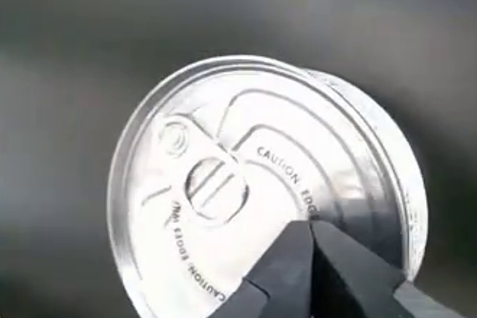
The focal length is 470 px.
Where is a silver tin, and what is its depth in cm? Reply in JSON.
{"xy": [259, 146], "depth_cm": 11.5}
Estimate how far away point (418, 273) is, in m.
0.132
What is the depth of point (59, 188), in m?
0.203
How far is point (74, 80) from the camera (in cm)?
19.2
